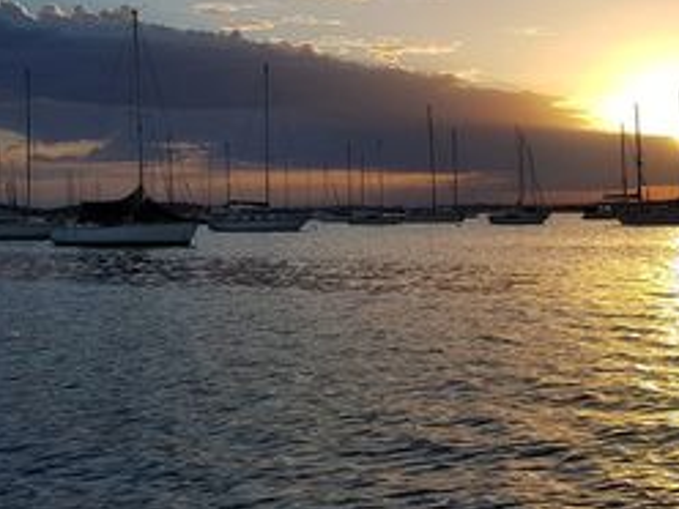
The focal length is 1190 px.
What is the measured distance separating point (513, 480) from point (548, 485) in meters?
0.65

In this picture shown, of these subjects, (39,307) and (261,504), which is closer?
(261,504)

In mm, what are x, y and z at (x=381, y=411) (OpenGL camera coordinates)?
(936, -3462, -26055)

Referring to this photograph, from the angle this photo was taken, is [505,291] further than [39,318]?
Yes

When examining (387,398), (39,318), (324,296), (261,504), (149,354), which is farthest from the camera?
(324,296)

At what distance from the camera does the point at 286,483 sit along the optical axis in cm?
1893

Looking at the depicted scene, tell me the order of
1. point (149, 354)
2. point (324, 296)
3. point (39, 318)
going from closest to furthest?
1. point (149, 354)
2. point (39, 318)
3. point (324, 296)

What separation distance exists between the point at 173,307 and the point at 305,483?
127 feet

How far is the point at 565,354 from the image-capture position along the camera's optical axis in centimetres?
3775

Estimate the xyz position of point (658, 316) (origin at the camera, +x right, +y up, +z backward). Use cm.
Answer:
(1413, -273, -5237)

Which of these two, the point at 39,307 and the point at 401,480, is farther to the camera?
the point at 39,307

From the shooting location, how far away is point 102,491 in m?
18.7

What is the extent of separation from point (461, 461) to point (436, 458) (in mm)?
461

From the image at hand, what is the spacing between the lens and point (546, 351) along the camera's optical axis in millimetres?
38563

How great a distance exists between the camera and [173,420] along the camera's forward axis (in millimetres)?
25409

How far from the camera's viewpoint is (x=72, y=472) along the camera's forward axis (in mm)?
20137

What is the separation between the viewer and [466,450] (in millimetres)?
21604

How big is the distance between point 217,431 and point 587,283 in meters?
55.9

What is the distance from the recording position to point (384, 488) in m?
18.4

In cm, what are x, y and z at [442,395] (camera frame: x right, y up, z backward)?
(250, -343, -2877)

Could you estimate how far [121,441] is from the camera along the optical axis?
22.9 m

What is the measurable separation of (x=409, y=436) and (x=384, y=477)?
380 cm

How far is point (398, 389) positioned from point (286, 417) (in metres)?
5.03
